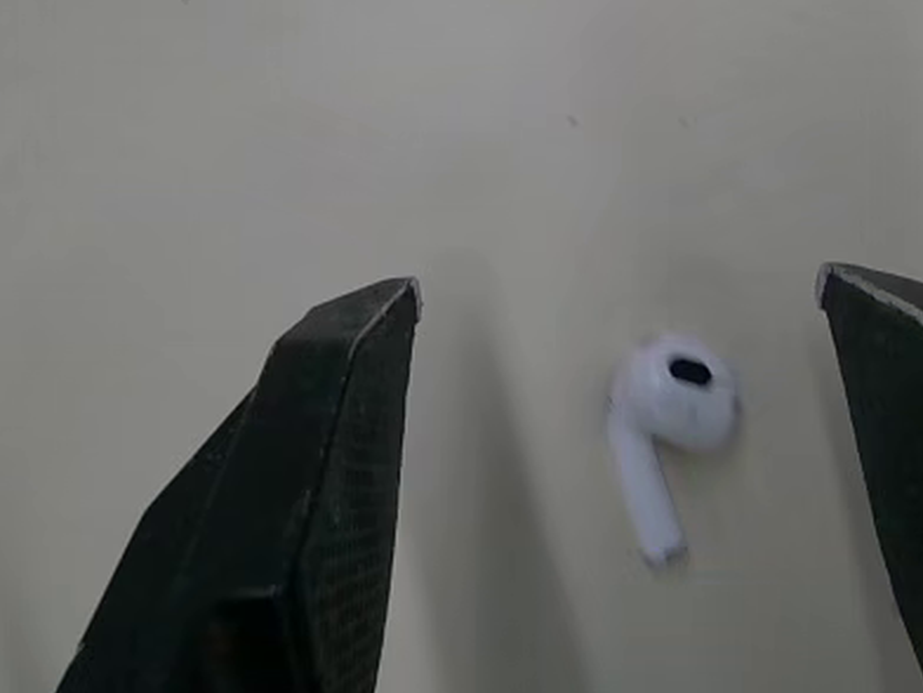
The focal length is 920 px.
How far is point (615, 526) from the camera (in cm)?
12.0
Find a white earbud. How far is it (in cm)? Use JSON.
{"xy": [674, 397], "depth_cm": 11.4}
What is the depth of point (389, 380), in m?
0.09
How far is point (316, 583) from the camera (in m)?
0.06
